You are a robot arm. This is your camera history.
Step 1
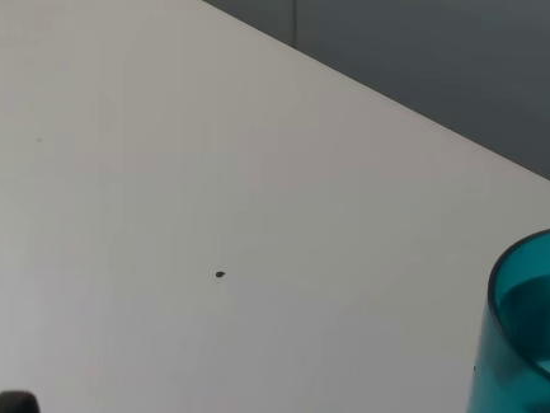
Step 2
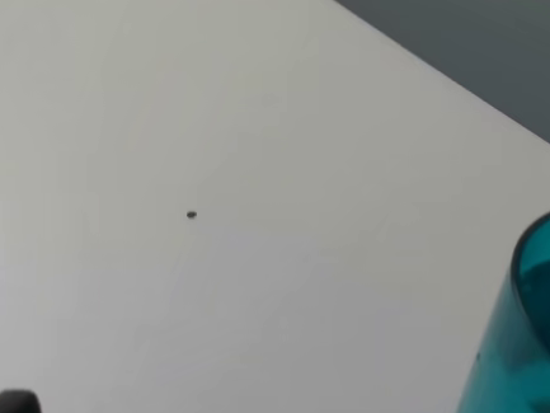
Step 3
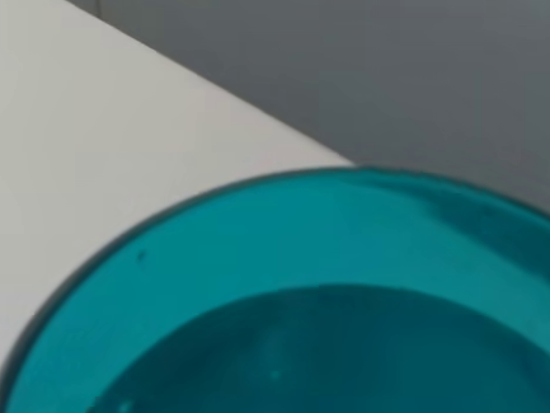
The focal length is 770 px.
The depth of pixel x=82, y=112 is 304 millimeters.
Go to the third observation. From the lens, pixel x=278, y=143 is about 299 millimeters away.
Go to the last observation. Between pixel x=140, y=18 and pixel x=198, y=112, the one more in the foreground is pixel x=198, y=112.
